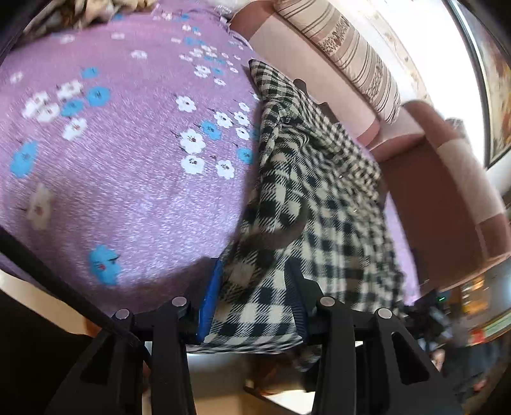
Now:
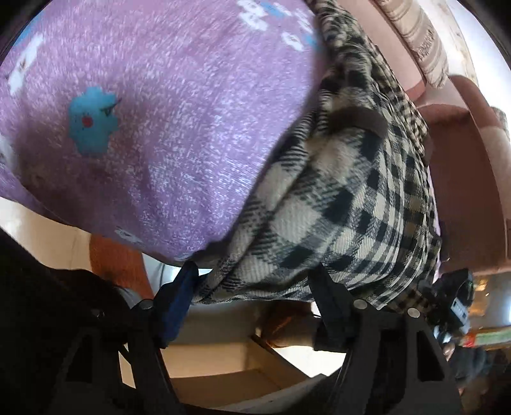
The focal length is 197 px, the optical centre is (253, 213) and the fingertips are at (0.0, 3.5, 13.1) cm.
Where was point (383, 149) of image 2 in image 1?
[309, 234]
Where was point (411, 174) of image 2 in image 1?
[348, 239]
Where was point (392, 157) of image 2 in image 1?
[323, 235]
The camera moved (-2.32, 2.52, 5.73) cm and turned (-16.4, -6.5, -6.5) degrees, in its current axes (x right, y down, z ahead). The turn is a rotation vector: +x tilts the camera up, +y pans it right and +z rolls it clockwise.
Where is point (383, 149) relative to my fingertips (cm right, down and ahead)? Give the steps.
In image 1: (309, 234)
Lens distortion: too large to triangulate
Estimated depth ≈ 12.6 cm
Right of the camera ≈ 10.4 cm
Down from the camera ≈ -5.1 cm
Offset = (right, down, depth) - fingertips = (10.4, -5.1, 12.6) - (0.0, 3.5, 13.1) = (10.4, -8.6, -0.5) cm
Between the fingers? no
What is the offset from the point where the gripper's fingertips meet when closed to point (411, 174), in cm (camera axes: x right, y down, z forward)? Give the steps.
In image 1: (348, 239)
Lens distortion: too large to triangulate
Estimated depth ≈ 16.3 cm
Right of the camera ≈ 17.5 cm
Down from the camera ≈ -4.3 cm
Offset = (right, down, depth) - fingertips = (17.5, -4.3, 16.3) - (0.0, 3.5, 13.1) = (17.5, -7.8, 3.2) cm
Between the fingers? no
